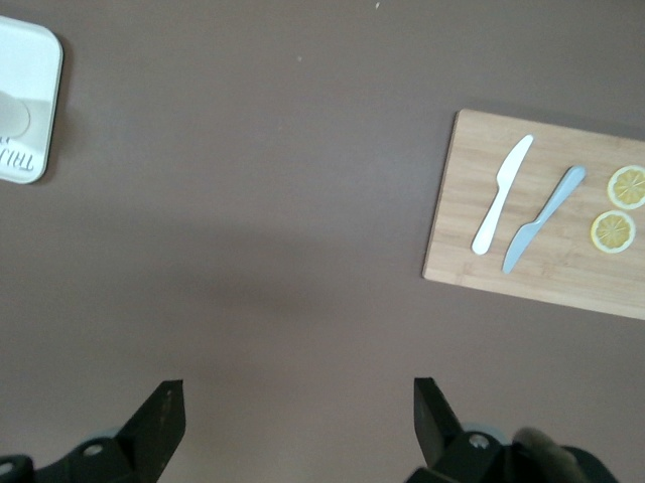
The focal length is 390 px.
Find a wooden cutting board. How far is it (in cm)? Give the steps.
Location: (560, 269)
Endpoints: (533, 298), (565, 128)
Apparent size = sqrt((565 - 533)^2 + (298 - 128)^2) = 173 px
Actual size ≈ 23.7 cm
Depth = focal length * actual size / apparent size = 390 * 23.7 / 173 = 53.4 cm
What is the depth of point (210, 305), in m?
0.58
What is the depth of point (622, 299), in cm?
54.4
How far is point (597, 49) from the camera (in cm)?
52.1
